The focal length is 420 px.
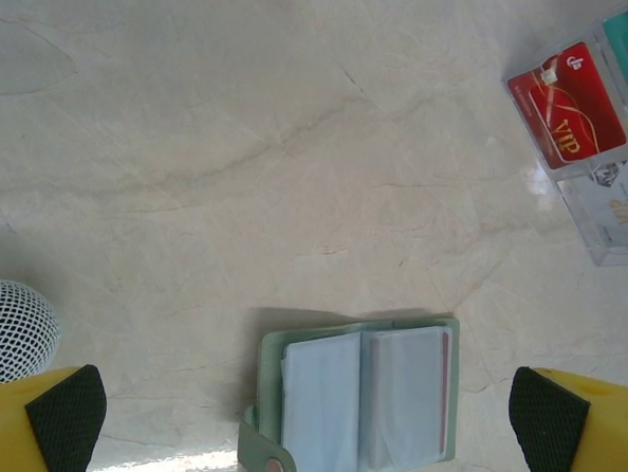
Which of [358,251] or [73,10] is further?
[358,251]

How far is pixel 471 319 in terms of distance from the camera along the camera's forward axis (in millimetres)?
321

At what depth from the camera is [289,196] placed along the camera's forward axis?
0.26m

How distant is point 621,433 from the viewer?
0.211ft

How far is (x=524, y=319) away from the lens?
1.140 ft

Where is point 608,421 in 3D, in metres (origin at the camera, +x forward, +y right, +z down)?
(0.067, 0.047, 0.030)

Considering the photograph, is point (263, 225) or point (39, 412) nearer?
point (39, 412)

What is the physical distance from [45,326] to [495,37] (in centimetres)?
35.9

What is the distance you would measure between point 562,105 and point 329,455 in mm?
307

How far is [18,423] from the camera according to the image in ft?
0.22

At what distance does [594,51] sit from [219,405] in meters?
0.35

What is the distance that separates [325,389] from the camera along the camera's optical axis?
255 millimetres

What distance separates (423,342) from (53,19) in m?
0.28

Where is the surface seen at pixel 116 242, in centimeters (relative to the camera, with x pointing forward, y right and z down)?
(21.3, -10.3, 0.4)

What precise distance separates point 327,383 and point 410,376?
0.200 ft

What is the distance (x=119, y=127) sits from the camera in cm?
21.3

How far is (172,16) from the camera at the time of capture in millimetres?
224

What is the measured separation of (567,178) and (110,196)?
0.35 metres

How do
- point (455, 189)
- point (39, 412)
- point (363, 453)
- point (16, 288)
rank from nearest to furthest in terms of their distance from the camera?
point (39, 412)
point (16, 288)
point (363, 453)
point (455, 189)

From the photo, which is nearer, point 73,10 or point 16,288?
point 16,288

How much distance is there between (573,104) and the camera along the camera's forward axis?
319 mm

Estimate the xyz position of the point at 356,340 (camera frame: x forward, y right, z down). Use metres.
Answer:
(0.265, 0.027, 0.066)

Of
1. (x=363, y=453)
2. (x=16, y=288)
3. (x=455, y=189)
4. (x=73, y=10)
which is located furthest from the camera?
(x=455, y=189)
